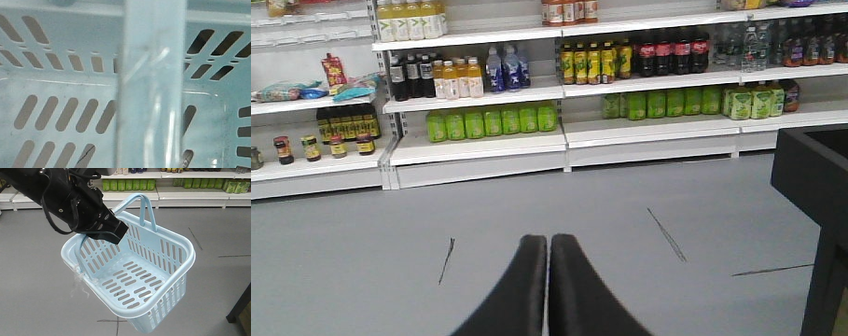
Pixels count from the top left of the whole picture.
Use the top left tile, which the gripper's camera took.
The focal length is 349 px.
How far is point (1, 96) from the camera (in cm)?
30.7
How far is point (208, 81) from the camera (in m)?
0.296
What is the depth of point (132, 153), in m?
0.076
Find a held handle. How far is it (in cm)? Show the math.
Location: (149, 156)
Edge pixels: (115, 147), (181, 149)
Size in the image = √((181 − 115)² + (149 − 147)²) = 66 px
Physical size ≈ 1.5 cm
Distance from the camera = focal length × physical size / size in the image = 349 × 1.5 / 66 = 7.9 cm
